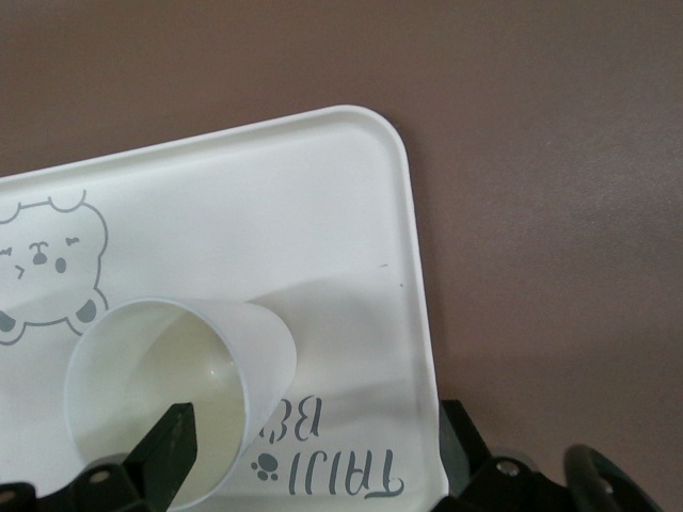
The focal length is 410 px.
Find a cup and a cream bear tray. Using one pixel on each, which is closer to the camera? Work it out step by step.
Cup: pixel (112, 370), depth ≈ 16.2 cm
Cream bear tray: pixel (285, 216), depth ≈ 21.7 cm
Depths: 16.2 < 21.7
Closer to the camera: cup
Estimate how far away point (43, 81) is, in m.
0.25
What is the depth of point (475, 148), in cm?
20.1
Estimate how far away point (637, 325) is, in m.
0.18
